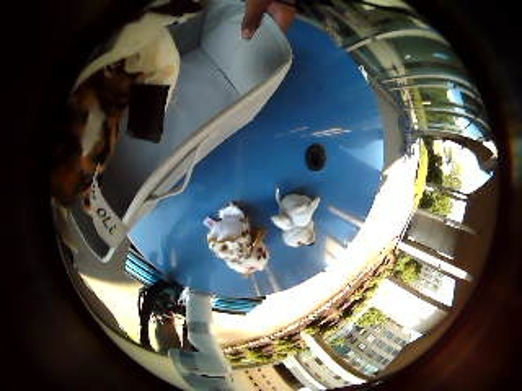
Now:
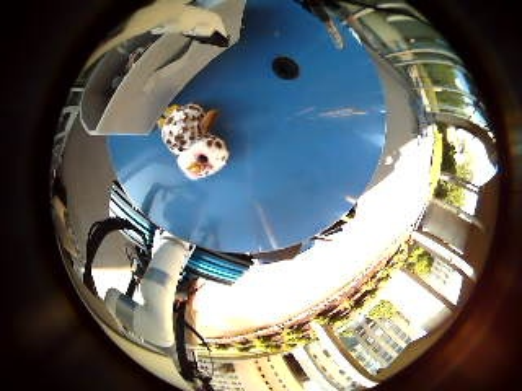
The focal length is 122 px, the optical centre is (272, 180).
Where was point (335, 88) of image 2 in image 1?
[348, 167]
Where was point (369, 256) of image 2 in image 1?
[355, 268]
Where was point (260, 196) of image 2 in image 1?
[281, 263]
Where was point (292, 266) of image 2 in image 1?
hidden
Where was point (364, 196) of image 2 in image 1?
hidden
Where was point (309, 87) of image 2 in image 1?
[329, 173]
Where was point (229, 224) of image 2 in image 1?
[255, 282]
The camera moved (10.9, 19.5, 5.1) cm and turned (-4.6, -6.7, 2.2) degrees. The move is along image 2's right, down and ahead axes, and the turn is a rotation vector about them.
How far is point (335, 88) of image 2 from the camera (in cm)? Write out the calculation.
Same point in image 1: (348, 167)
Lens distortion: too large to triangulate
Depth by eye ≈ 29.2 cm
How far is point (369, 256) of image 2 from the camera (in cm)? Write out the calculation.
Same point in image 1: (355, 268)
Lens distortion: too large to triangulate
Depth by eye ≈ 270.4 cm
